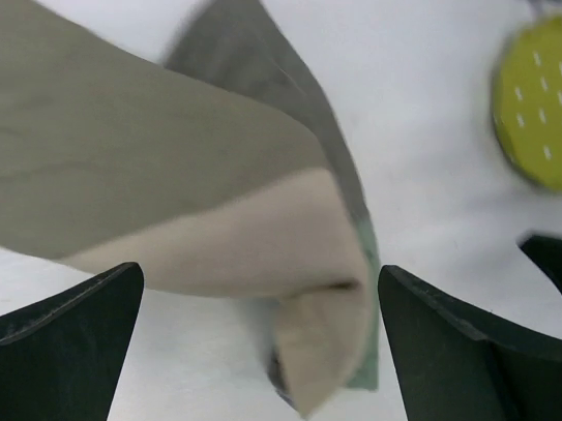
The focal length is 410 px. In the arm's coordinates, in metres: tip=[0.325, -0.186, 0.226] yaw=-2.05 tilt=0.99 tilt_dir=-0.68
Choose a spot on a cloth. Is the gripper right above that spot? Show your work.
Cloth: at (96, 159)
Spot straight below the gripper: (211, 264)
Error right in the image ≈ -0.084 m
Error up in the image ≈ 0.082 m
Image right, in the arm's axes = (cos(yaw), sin(yaw)) = (cos(-2.05), sin(-2.05)) = (-0.461, -0.887)
Image up, in the arm's axes = (-sin(yaw), cos(yaw)) = (0.887, -0.461)
Move = error right × image right + error up × image up = -0.084 × (-0.461, -0.887) + 0.082 × (0.887, -0.461) = (0.111, 0.037) m
Goal = tip + move = (0.325, -0.186) + (0.111, 0.037) = (0.436, -0.149) m
Distance to move = √(0.111² + 0.037²) = 0.117 m
Lined up (within 0.02 m)? 0.117 ≥ 0.02, so no
